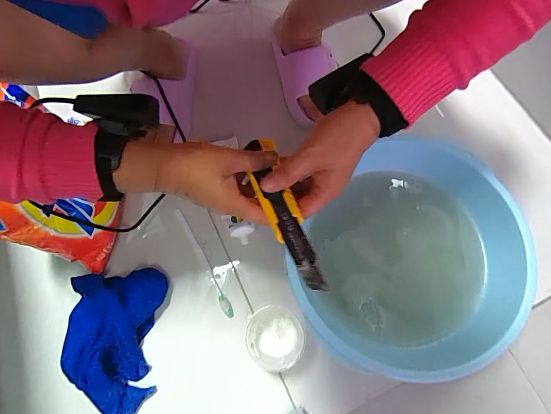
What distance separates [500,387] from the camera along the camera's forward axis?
1.477 feet

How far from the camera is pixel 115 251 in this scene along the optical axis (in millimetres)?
508

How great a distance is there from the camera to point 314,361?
44.3cm

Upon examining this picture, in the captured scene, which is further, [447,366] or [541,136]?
[541,136]

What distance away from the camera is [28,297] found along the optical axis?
0.50 m

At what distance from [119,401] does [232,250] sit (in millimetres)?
240

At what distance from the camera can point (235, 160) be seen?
315 millimetres

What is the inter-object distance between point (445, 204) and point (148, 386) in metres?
0.48

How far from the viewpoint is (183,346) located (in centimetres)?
46.5

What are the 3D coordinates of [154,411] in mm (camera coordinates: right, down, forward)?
(-159, 270, 439)

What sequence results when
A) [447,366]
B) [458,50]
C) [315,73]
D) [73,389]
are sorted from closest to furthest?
1. [458,50]
2. [447,366]
3. [73,389]
4. [315,73]

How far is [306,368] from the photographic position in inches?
17.41

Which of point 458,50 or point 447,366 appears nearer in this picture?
point 458,50

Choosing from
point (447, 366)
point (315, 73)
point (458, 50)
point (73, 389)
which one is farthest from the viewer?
point (315, 73)

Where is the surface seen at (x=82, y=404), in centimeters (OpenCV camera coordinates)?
(-25.0, 25.6, 43.5)

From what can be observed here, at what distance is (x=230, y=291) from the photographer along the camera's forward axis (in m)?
0.48

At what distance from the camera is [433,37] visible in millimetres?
256

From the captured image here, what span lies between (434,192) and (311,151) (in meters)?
0.27

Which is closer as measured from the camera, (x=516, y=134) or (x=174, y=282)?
(x=174, y=282)

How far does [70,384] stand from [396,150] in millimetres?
560

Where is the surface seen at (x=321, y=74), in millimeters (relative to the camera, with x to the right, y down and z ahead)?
(76, -217, 539)

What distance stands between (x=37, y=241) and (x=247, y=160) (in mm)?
315

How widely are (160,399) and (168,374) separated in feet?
0.10
